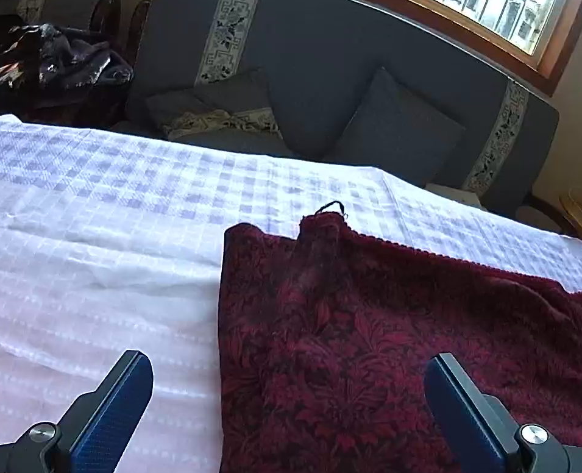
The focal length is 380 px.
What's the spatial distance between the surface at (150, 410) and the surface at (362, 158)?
105.5 centimeters.
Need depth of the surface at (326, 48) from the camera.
106.5 centimeters.
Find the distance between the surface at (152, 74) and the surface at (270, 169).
86.9 centimeters.
